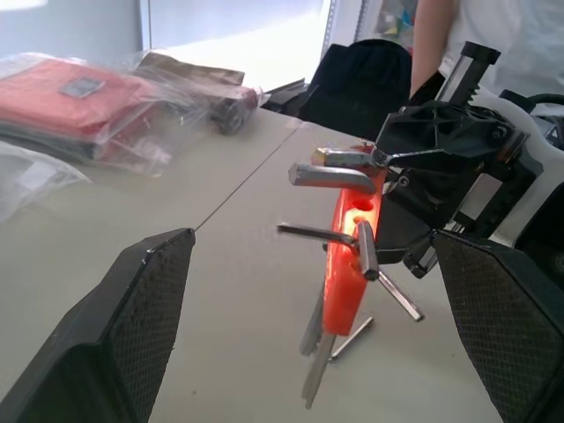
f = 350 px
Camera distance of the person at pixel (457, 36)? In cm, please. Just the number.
75.0
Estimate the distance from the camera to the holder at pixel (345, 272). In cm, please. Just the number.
9.6
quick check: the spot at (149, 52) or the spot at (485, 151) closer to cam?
spot at (485, 151)
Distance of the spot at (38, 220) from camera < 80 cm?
yes
